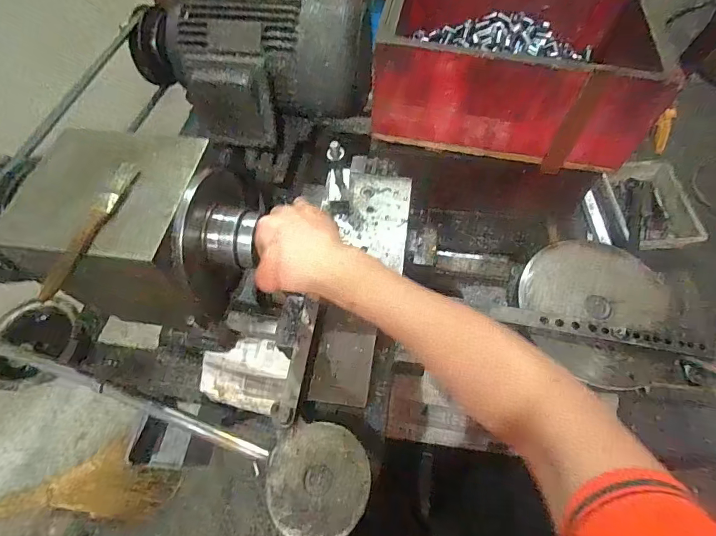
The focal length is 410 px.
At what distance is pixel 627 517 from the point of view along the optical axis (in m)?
0.21

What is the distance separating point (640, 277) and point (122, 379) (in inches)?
30.16

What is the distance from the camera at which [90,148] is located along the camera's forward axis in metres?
0.47

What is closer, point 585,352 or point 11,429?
point 585,352

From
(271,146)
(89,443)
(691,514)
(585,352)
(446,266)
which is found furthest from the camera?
(89,443)

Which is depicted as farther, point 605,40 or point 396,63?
point 605,40

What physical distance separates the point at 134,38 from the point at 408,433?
29.40 inches

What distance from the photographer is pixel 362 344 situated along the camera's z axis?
47.4 centimetres

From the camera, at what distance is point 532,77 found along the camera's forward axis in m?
0.46

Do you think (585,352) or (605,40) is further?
(605,40)

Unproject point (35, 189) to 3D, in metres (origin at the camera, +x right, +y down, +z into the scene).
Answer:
(-0.337, -0.083, 0.445)

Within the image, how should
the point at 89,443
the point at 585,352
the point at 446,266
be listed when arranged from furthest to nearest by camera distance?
the point at 89,443
the point at 446,266
the point at 585,352

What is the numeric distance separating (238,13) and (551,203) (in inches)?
22.99

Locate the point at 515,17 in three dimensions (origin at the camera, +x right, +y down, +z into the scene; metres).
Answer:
(0.236, -0.375, 0.583)

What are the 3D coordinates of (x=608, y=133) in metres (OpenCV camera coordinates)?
(0.325, -0.174, 0.506)

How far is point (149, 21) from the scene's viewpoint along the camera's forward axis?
662 millimetres

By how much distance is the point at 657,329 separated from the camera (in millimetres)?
477

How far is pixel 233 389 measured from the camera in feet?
2.06

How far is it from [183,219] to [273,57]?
1.102 feet

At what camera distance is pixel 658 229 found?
69.9cm

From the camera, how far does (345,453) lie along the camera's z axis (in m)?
0.41

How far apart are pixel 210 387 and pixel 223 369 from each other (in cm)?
3.5

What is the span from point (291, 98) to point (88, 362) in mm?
513
